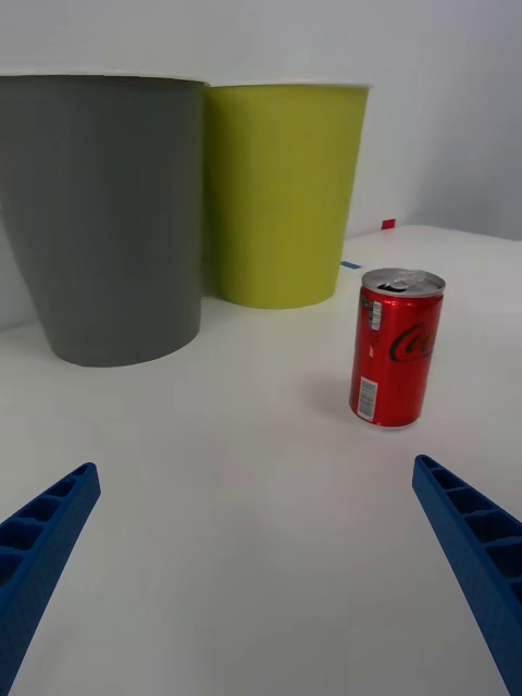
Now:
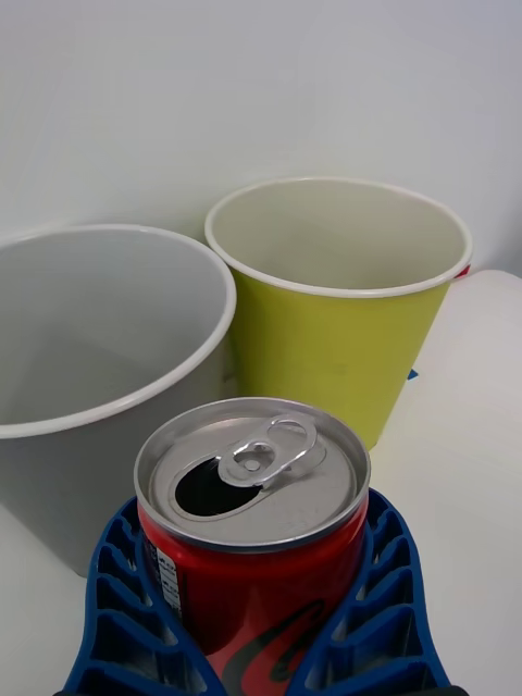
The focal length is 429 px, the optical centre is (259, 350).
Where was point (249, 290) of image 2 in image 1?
[215, 103]
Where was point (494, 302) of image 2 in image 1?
[417, 237]
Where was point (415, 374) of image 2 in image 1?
[358, 266]
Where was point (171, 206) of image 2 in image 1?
hidden
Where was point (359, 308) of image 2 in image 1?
[296, 96]
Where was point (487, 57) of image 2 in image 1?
[373, 32]
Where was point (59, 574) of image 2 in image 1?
[62, 367]
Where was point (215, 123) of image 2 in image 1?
[183, 35]
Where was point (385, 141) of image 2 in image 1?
[308, 81]
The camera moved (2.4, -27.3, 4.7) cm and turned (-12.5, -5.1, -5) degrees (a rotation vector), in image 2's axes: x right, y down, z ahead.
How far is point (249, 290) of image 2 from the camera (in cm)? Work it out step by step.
In image 1: (215, 103)
Lens distortion: small
Without the rotation = (215, 103) rotated by (12.5, 5.1, 5) degrees = (279, -43)
Shift in y = -43 - 290 = -333 px
Pixels from centre = -43 - 350 = -393 px
Depth = (focal length × move down - pixels from centre × move ahead) / shift = (429 × (-27.3) - (-393) × 4.7) / (-333) = (-11711.7 - (-1847.1)) / (-333) = -9864.6 / (-333) = 29.6 cm
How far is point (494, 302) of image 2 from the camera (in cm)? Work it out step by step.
In image 1: (417, 237)
Lens distortion: small
Without the rotation = (417, 237) rotated by (12.5, 5.1, 5) degrees = (493, 140)
Shift in y = 140 - 302 = -162 px
Pixels from centre = 140 - 350 = -210 px
Depth = (focal length × move down - pixels from centre × move ahead) / shift = (429 × (-27.3) - (-210) × 4.7) / (-162) = (-11711.7 - (-987)) / (-162) = -10724.7 / (-162) = 66.2 cm
